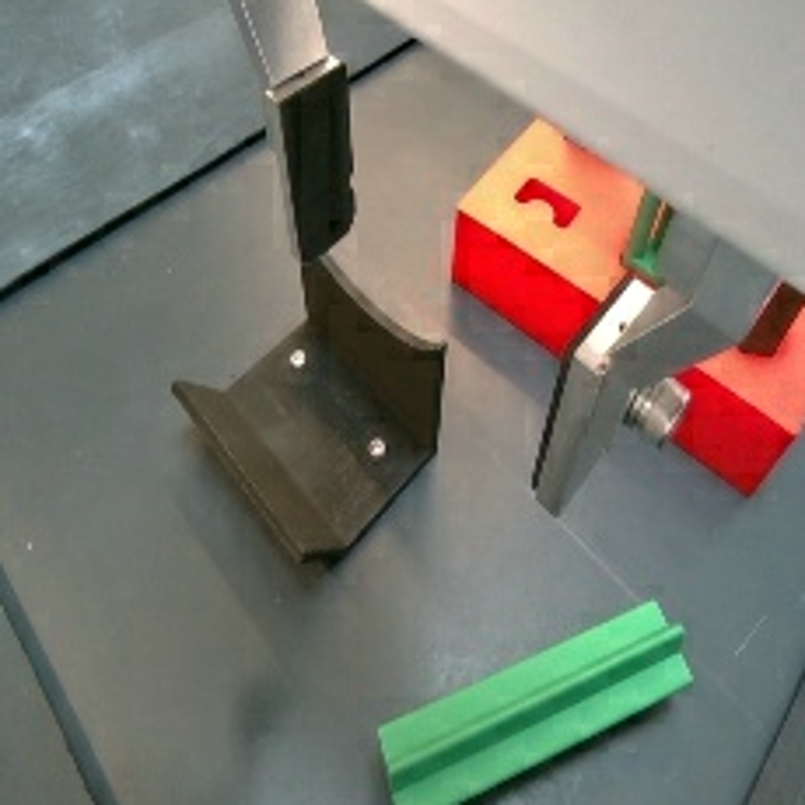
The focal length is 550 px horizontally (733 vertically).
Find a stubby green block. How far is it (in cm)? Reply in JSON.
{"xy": [477, 740], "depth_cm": 24.4}
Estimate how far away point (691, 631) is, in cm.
29.5
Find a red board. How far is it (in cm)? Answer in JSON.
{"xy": [540, 236], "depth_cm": 36.1}
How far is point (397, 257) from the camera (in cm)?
42.3
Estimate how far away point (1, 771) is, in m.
0.234
